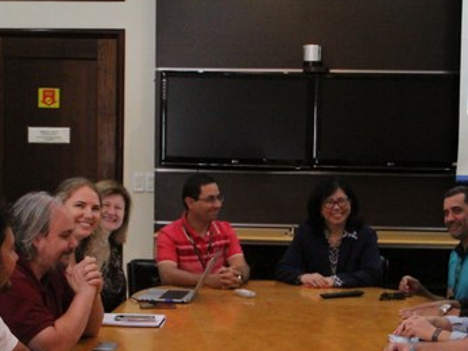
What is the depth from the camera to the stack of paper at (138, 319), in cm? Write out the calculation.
Edge pixels: (103, 319), (165, 321)
Actual span across the line of sight ≈ 24.2 cm
Apparent span = √((165 - 103)² + (321 - 319)²) = 62 px
Focal length ≈ 940 px
Depth = focal length × actual span / apparent span = 940 × 24.2 / 62 = 366.9 cm
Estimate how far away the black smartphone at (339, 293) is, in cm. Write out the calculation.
Edge pixels: (319, 295), (364, 293)
Actual span across the line of sight ≈ 22.3 cm
Apparent span = √((364 - 319)² + (295 - 293)²) = 45 px
Depth = focal length × actual span / apparent span = 940 × 22.3 / 45 = 465.8 cm
